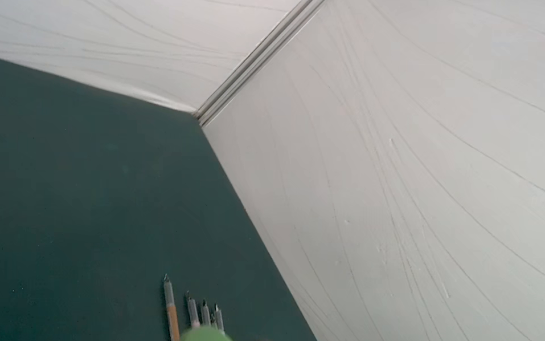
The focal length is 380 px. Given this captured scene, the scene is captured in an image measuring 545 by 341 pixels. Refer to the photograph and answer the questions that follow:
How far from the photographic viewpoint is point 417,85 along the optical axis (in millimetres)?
752

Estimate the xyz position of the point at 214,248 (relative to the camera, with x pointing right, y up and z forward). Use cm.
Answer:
(-10.5, -12.3, 65.7)

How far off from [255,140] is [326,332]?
1.312 feet

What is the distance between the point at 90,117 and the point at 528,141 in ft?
2.304

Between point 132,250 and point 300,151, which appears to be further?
point 300,151

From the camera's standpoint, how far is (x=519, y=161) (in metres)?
0.680

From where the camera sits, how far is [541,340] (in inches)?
25.81

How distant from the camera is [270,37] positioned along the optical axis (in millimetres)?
862

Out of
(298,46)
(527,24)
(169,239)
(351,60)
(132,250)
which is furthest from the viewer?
(298,46)

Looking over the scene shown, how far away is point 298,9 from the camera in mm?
839

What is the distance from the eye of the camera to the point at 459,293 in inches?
27.70

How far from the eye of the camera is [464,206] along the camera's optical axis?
708mm

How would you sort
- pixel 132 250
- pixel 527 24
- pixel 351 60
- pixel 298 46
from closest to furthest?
pixel 132 250, pixel 527 24, pixel 351 60, pixel 298 46

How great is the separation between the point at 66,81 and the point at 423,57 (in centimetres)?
63.9

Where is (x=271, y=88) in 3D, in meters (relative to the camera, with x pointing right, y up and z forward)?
(-0.009, 0.178, 0.882)

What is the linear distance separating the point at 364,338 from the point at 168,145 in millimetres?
501

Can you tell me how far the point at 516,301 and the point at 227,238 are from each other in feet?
1.513

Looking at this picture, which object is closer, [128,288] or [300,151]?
[128,288]

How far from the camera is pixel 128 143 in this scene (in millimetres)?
631

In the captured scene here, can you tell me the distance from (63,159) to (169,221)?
188 mm

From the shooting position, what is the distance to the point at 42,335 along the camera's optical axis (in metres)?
0.350

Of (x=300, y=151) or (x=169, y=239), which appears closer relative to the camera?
(x=169, y=239)

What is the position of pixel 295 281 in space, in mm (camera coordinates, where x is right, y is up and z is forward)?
(38, -213, 827)
